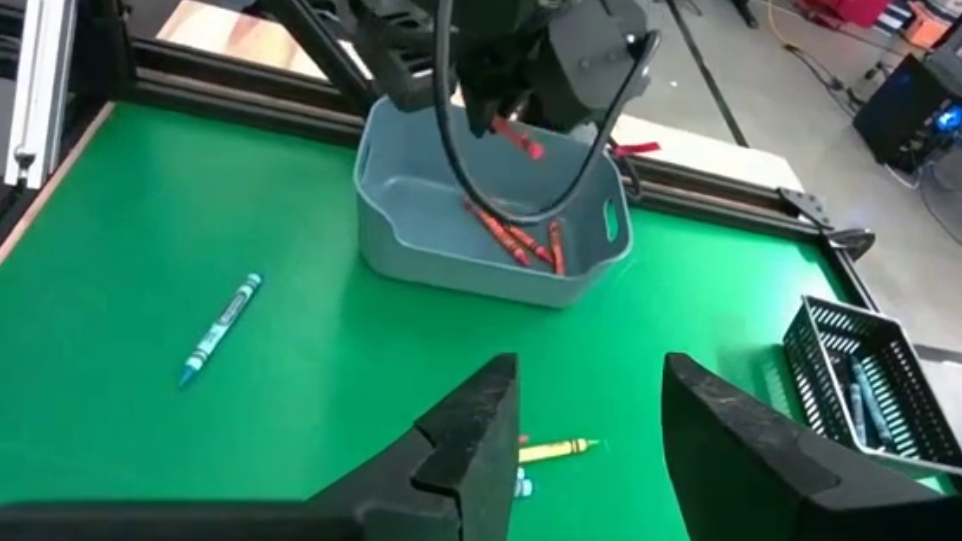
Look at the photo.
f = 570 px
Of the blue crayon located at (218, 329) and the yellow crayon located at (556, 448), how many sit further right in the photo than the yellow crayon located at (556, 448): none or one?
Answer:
none
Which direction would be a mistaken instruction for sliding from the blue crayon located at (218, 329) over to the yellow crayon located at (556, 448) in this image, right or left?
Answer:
left
